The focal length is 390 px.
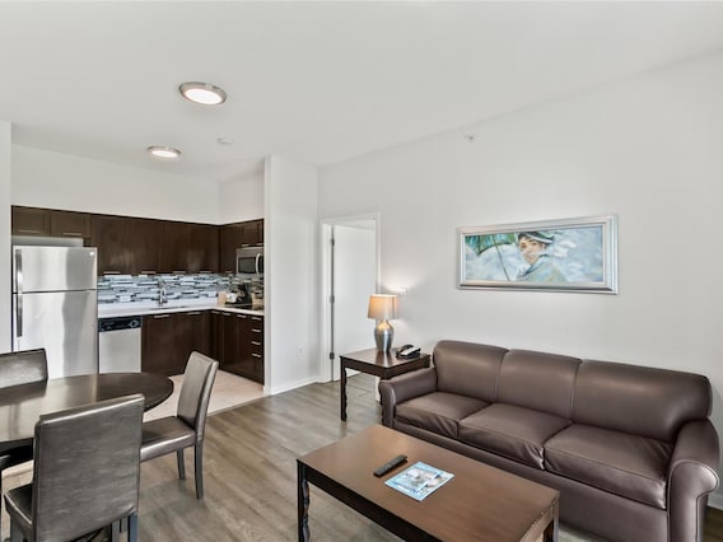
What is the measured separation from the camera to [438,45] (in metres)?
2.36

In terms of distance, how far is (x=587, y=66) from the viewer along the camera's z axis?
2573 millimetres

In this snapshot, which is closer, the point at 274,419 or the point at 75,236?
the point at 274,419

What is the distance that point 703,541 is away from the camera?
2.01 metres

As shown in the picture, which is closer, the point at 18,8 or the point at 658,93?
the point at 18,8

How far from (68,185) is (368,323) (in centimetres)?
418

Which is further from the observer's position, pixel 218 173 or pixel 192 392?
pixel 218 173

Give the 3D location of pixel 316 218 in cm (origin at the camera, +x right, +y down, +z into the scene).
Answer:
(-60, -71, 522)

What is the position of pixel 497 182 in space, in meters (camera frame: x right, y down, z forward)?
(1.22, -0.79, 3.43)

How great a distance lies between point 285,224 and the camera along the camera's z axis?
15.9 feet

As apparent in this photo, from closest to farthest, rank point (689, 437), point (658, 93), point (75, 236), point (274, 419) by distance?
point (689, 437), point (658, 93), point (274, 419), point (75, 236)

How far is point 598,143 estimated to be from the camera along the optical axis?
283 cm

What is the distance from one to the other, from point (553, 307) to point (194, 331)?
15.4 feet

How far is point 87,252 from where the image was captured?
181 inches

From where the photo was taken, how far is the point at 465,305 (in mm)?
3633

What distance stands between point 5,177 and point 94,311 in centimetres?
165

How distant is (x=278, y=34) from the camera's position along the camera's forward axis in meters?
2.29

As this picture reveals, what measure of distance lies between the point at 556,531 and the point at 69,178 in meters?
5.87

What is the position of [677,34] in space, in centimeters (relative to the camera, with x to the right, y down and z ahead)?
(187, -140, 222)

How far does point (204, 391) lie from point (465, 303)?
2.32 meters

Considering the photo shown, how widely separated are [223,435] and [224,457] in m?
0.44

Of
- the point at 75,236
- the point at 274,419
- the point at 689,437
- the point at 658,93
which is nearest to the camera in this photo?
the point at 689,437

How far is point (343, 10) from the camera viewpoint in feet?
6.78
